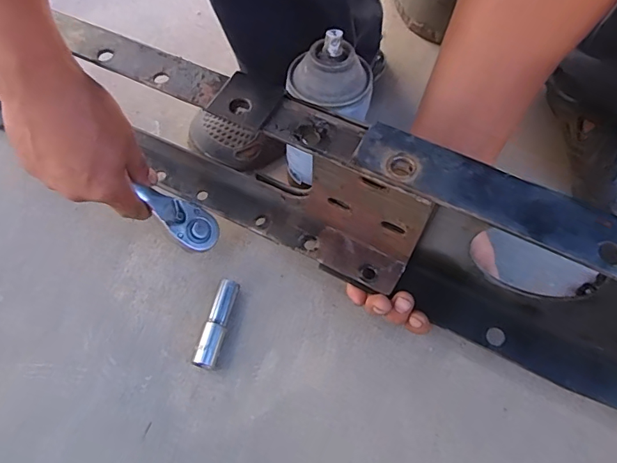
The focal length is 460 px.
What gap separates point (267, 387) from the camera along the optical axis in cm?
38.5

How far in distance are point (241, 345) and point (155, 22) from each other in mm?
467

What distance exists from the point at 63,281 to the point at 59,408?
0.388 feet

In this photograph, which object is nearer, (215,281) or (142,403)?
(142,403)

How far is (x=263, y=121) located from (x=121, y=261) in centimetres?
24.4

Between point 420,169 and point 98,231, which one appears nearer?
point 420,169

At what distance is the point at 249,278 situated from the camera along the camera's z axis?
43.3 centimetres

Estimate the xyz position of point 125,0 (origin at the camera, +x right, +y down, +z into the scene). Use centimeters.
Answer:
(-26.2, -33.1, 64.8)

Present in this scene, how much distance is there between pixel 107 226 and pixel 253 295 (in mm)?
167

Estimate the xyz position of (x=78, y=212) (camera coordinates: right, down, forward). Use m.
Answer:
(-0.236, -0.019, 0.460)

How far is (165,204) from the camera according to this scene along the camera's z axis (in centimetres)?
39.7

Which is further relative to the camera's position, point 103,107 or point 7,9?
point 103,107

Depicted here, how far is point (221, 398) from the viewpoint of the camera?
0.378m

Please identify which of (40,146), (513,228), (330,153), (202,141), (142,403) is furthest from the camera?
(202,141)

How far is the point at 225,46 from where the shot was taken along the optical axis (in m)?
0.593

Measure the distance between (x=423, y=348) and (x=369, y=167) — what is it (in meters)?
0.209

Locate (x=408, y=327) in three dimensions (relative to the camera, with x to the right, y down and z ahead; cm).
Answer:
(7.9, 7.6, 37.0)

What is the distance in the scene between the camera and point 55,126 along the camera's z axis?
29.4 centimetres

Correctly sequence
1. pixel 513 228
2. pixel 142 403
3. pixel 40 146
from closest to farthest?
pixel 513 228 → pixel 40 146 → pixel 142 403

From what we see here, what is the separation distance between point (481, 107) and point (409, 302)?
0.145 m

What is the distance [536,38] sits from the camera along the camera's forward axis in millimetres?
285

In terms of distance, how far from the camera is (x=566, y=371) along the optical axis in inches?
13.69

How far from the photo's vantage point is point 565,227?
240mm
